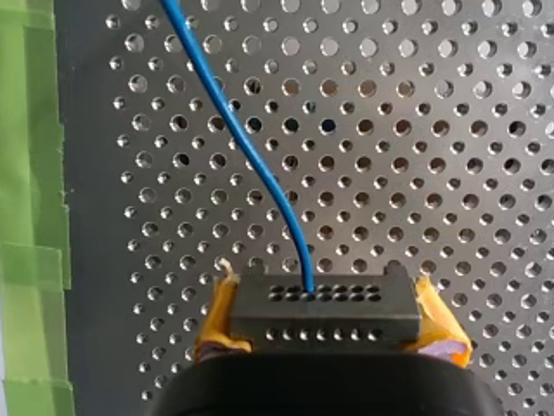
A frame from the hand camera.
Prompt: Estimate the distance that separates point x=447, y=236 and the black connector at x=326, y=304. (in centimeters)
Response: The Euclidean distance from point x=447, y=236 to the black connector at x=326, y=304 measures 19.7 centimeters.

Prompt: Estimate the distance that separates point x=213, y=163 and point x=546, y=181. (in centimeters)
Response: The Euclidean distance from point x=213, y=163 to point x=546, y=181 measures 18.3 centimeters.

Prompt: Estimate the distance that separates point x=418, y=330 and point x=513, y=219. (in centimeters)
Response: The Euclidean distance from point x=418, y=330 to point x=513, y=219 measures 20.4 centimeters.

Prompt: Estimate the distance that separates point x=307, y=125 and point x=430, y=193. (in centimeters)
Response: The Euclidean distance from point x=307, y=125 to point x=430, y=193 measures 7.8 centimeters.

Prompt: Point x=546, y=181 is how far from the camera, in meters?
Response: Point x=546, y=181 sits 0.278 meters from the camera.

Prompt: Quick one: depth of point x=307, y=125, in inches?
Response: The estimated depth of point x=307, y=125 from the camera is 11.0 inches.

